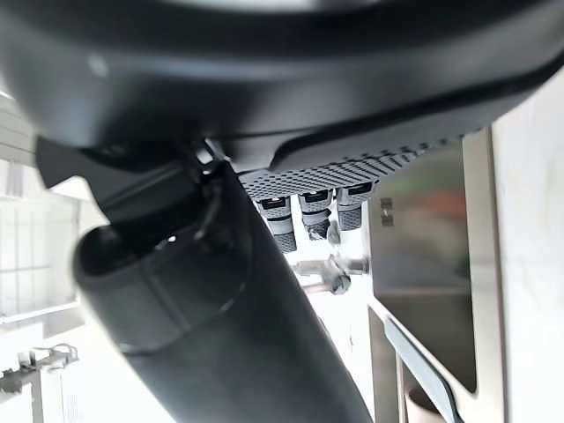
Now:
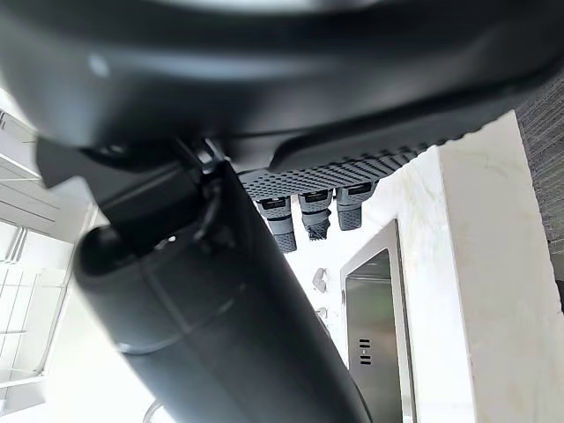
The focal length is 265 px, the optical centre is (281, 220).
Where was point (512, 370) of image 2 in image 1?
out of view
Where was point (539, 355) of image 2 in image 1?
out of view
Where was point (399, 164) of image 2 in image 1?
on the gripper
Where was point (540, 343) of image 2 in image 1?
out of view
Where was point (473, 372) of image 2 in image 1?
out of view
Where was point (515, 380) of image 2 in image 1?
out of view
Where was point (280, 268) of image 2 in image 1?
on the gripper
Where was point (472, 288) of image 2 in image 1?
out of view
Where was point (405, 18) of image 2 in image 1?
on the gripper
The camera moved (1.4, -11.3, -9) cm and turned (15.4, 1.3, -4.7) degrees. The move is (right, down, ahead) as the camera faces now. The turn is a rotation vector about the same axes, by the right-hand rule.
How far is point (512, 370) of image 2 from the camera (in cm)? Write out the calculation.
Same point in image 1: out of view, so can't triangulate
Depth ≈ 17.5 cm
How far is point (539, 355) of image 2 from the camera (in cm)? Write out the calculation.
Same point in image 1: out of view, so can't triangulate
Depth ≈ 18.4 cm
